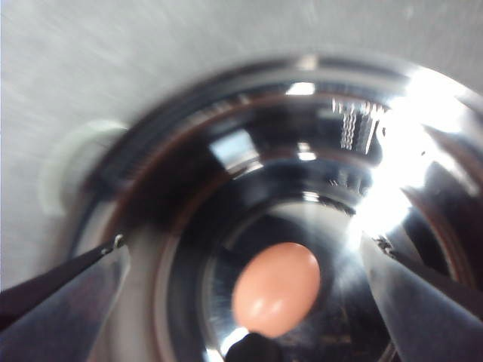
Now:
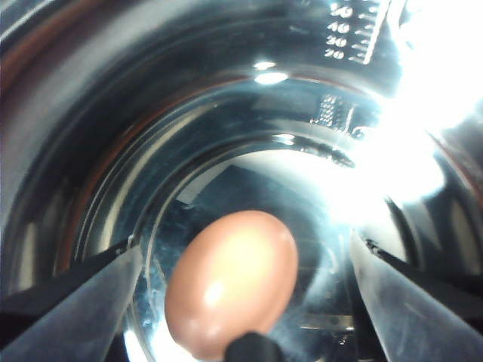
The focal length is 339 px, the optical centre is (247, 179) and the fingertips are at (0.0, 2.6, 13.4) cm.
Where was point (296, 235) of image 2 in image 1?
[318, 260]
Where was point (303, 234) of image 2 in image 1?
[323, 261]
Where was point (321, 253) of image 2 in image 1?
[336, 274]
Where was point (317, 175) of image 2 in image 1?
[333, 222]
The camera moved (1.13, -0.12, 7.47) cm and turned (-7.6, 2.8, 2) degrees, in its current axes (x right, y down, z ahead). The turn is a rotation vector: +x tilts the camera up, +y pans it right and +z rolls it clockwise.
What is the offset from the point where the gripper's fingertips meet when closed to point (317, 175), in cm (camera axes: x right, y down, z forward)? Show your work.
Match in image 1: (333, 222)
Lens distortion: small
Corrected for the turn = (333, 222) rotated by (7.6, -2.8, -2) degrees = (316, 174)
Parallax in x = 316 − 317 = -1 px, too small to triangulate
Depth ≈ 17.6 cm
Right of the camera = (x − centre x) × depth / focal length = (317 − 247) × 17.6 / 339 = 3.6 cm
Down from the camera = (y − centre y) × depth / focal length = (175 − 179) × 17.6 / 339 = -0.2 cm
From the fingertips = (right, down, depth) − fingertips = (3.6, -0.2, 17.6) − (0.0, 2.6, 13.4) = (3.6, -2.8, 4.2) cm
Is that point where the fingertips would close? no
